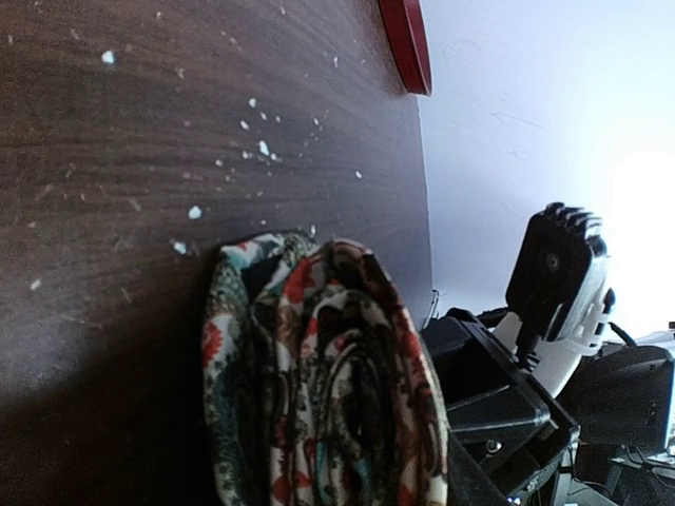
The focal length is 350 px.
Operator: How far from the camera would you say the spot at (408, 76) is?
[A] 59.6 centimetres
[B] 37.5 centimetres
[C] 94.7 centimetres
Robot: B
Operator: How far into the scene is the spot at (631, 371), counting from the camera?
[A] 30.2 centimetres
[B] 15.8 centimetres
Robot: B
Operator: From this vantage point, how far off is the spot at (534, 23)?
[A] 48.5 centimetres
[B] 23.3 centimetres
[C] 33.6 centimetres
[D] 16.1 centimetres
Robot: A
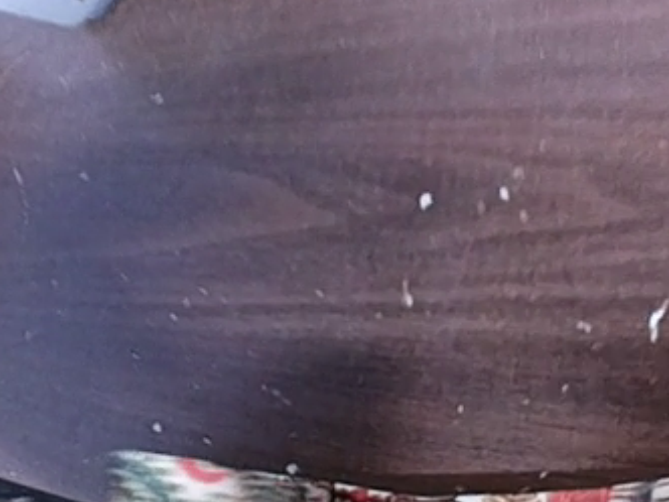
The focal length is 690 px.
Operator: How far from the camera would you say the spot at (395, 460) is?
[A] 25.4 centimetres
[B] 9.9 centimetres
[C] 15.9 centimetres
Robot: C
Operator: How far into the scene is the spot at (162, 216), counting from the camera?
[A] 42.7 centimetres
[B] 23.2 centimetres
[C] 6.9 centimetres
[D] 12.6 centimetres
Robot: B
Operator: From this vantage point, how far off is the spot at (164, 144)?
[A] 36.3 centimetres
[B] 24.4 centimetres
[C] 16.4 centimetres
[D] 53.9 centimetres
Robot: B
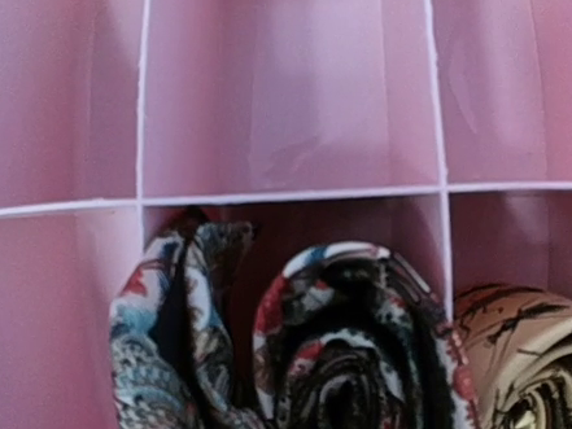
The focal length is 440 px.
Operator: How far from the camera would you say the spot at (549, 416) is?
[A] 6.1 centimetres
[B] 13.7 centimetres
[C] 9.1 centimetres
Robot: C
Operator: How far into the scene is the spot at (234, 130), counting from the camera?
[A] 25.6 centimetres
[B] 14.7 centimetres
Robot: B
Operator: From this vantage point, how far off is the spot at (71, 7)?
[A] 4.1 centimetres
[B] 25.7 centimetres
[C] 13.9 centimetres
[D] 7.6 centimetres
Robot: C
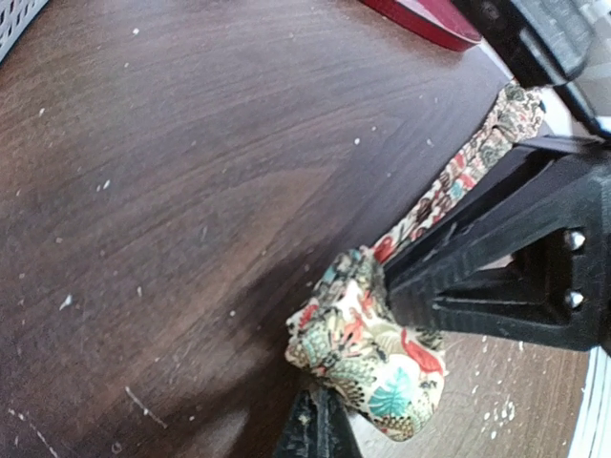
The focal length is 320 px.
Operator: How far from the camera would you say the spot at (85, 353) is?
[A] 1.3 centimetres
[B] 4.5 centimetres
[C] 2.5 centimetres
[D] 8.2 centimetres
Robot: D
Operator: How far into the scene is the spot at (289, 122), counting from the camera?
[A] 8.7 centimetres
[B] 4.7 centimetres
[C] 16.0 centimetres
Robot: C
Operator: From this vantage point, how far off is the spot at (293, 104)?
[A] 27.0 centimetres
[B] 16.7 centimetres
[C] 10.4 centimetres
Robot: B
